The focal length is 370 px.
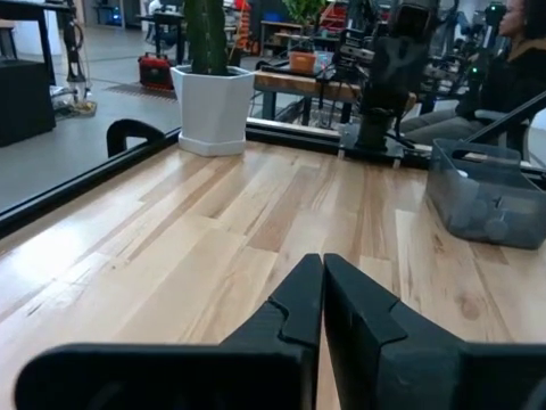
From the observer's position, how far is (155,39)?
5.61 meters

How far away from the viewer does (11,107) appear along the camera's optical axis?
3.01m

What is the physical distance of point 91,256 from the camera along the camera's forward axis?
0.38 metres

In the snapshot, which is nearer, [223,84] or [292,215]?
[292,215]

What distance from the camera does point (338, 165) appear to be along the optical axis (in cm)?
68.8

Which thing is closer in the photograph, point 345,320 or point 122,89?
point 345,320

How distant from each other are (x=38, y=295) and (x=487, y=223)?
49.5 centimetres

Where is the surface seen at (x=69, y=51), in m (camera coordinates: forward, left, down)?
(4.250, 2.276, -1.718)

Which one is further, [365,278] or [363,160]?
[363,160]

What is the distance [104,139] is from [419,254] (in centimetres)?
342.8

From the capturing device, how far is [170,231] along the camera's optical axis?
0.44m

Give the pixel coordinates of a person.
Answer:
(519, 62)

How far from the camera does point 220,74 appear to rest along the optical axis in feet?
2.12

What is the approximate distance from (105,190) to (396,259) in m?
0.40

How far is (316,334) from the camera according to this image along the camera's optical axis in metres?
0.06

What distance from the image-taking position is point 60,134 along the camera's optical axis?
3.35 m

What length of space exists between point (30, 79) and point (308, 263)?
3.76 metres

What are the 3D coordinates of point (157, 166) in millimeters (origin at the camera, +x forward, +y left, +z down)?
(612, 187, -62)
